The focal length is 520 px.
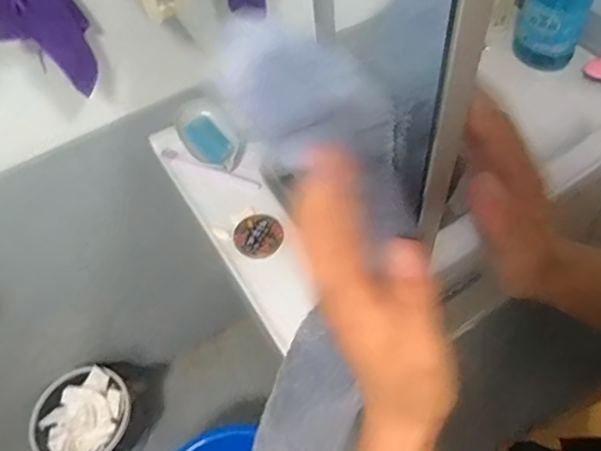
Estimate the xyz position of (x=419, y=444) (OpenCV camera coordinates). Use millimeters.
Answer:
(60, 108, 259)

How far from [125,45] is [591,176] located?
85.2 cm

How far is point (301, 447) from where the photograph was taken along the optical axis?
422mm

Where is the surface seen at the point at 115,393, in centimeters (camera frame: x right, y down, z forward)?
(-41.1, 37.4, 121.9)

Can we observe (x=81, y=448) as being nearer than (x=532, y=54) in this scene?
No

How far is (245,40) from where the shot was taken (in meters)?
0.207

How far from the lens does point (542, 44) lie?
88.7 centimetres

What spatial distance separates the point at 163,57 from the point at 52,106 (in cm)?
17.4

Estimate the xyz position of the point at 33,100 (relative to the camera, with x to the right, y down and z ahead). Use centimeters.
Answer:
(-37.3, -17.8, 74.8)

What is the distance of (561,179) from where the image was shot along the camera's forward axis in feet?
3.228

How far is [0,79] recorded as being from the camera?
2.313 feet

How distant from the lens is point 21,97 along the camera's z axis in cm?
73.7

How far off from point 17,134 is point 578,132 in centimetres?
94.8

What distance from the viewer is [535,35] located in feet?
2.906

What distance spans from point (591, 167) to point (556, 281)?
78.9cm

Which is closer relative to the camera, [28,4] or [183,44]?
[28,4]

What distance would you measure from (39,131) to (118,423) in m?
0.706

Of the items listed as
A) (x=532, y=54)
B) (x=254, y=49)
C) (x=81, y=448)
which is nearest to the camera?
(x=254, y=49)

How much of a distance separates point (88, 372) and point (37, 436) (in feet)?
0.510

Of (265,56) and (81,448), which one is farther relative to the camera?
(81,448)

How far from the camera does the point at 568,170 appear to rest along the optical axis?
3.184ft

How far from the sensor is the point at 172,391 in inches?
57.47

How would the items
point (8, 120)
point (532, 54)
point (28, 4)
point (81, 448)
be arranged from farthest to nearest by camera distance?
point (81, 448) → point (532, 54) → point (8, 120) → point (28, 4)
